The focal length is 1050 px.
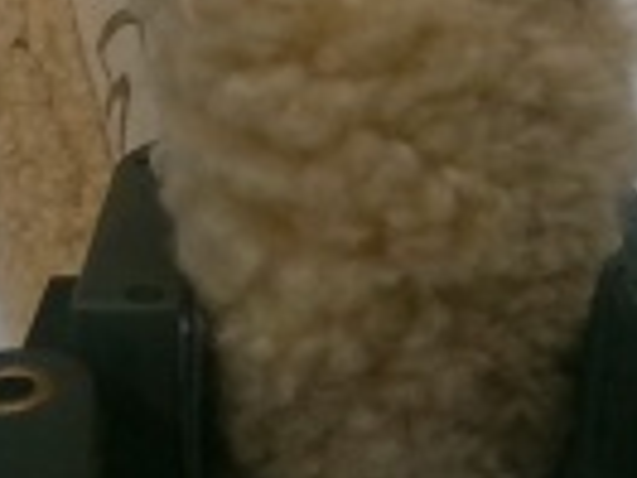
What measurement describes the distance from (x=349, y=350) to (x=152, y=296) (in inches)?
0.58

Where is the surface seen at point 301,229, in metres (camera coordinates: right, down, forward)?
(-0.001, -0.001, 0.075)

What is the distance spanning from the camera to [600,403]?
78mm

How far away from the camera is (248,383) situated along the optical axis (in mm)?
79

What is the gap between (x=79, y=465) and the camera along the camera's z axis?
0.207 feet

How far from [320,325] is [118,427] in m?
0.016

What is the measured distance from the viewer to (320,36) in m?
0.071

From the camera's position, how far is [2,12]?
0.574ft

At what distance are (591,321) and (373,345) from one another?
0.017 metres

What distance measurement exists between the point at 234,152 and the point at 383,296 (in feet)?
0.049

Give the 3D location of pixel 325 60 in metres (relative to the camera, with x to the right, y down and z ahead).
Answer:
(0.000, -0.012, 0.071)

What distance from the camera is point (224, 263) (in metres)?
0.077

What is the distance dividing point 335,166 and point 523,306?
0.019m

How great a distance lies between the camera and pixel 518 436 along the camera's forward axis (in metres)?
0.084

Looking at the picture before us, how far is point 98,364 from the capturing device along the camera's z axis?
7.5 centimetres

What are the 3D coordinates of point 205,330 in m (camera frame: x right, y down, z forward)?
(-0.009, 0.007, 0.079)

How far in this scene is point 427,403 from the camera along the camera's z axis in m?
0.080
